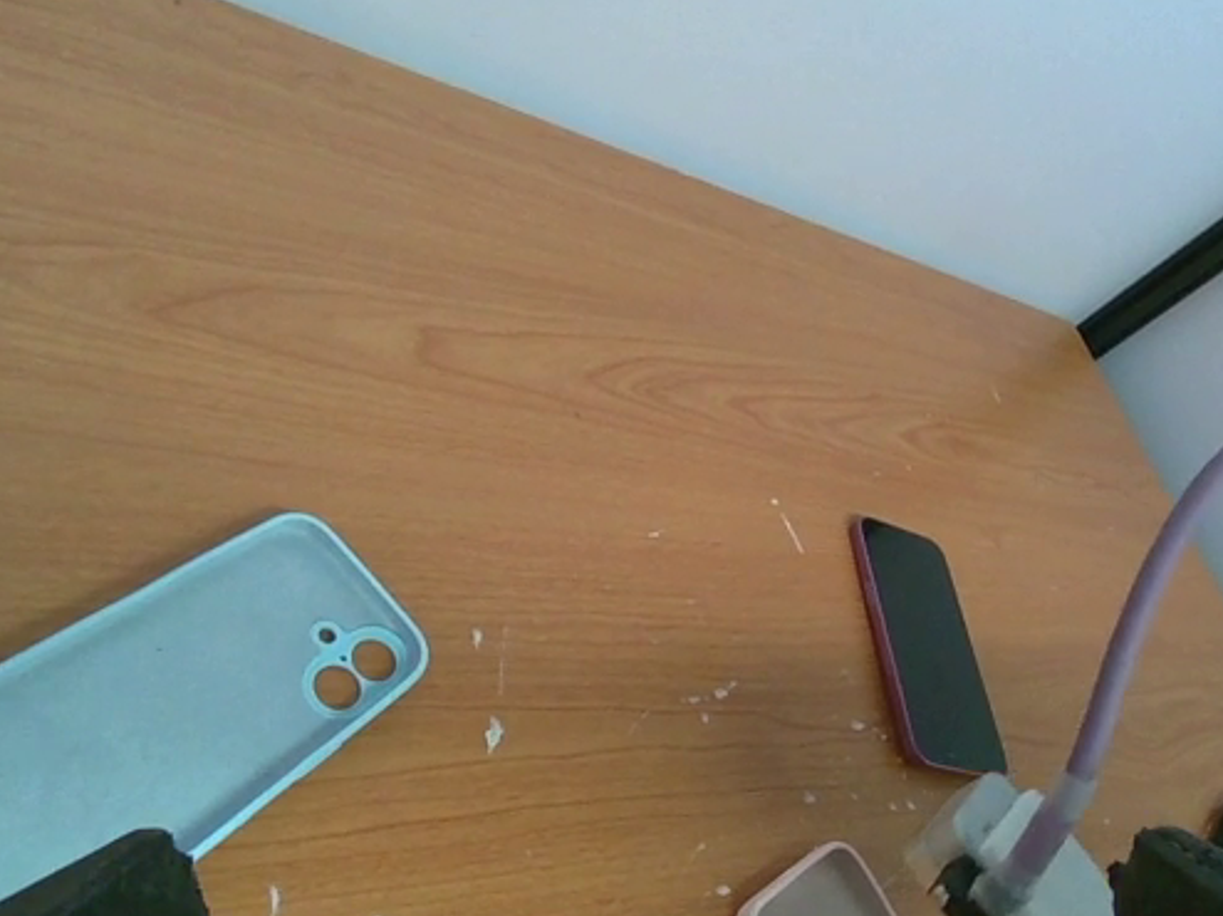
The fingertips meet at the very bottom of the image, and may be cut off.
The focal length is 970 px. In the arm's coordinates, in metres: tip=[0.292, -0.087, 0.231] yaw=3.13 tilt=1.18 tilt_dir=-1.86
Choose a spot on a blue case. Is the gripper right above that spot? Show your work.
Blue case: at (129, 706)
Spot straight below the gripper: below the picture
Offset right in the picture ≈ -0.043 m
Offset up in the picture ≈ 0.105 m
Picture right, in the arm's axes = (cos(yaw), sin(yaw)) = (cos(3.13), sin(3.13)) = (-1.000, 0.012)
Picture up, in the arm's axes = (-sin(yaw), cos(yaw)) = (-0.012, -1.000)
Move = offset right * picture right + offset up * picture up = -0.043 * (-1.000, 0.012) + 0.105 * (-0.012, -1.000) = (0.042, -0.106) m
Target = tip + move = (0.292, -0.087) + (0.042, -0.106) = (0.334, -0.193) m
Length of the move = sqrt(0.042^2 + (-0.106)^2) = 0.114 m
Lined up (within 0.02 m)? 0.114 >= 0.02, so no
